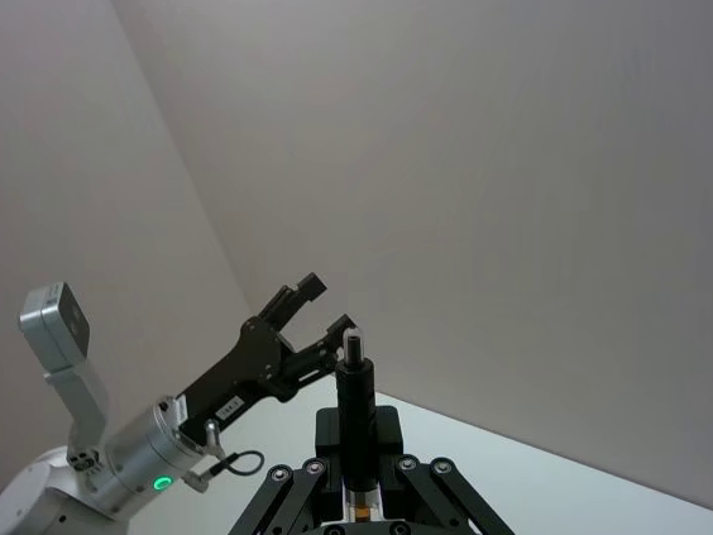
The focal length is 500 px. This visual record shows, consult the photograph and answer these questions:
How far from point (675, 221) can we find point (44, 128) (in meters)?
0.859

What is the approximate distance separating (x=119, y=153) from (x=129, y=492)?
66.1 centimetres

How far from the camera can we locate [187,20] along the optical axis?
2.234ft

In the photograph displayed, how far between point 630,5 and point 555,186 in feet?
0.442

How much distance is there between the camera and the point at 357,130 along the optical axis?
1.774ft

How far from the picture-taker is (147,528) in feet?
2.284

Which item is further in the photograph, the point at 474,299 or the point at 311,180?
the point at 311,180

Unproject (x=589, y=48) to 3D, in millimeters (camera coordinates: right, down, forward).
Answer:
(154, -144, 331)

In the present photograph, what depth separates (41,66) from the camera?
76.9cm

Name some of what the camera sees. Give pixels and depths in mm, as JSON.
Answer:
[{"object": "pen", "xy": [354, 405], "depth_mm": 141}]

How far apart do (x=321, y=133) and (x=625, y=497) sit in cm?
49.5

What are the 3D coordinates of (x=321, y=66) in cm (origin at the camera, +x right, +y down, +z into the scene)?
(-3.7, -21.4, 53.0)

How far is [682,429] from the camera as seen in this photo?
42.4cm

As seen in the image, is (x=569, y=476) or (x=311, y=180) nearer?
(x=569, y=476)

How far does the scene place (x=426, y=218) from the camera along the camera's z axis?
1.732 ft

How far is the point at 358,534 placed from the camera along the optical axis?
0.100m

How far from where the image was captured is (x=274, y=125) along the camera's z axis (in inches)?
25.65

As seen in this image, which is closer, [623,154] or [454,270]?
[623,154]
